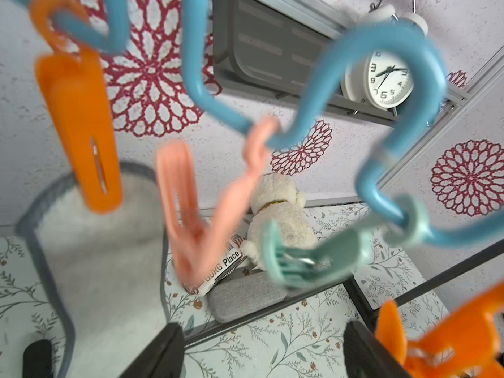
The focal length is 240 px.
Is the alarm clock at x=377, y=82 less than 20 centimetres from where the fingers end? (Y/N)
N
